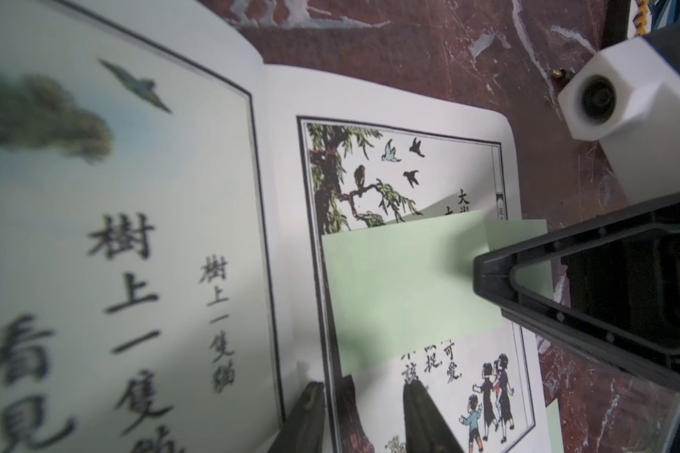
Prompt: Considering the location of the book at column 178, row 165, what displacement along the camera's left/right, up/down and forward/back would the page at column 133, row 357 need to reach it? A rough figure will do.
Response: Right by 1 cm / up by 5 cm / forward by 1 cm

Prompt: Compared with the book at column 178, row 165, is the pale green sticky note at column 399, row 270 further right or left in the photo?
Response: Right

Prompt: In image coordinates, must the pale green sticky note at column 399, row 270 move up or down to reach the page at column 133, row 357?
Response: Down

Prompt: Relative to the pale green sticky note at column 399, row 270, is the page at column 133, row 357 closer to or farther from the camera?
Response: Closer

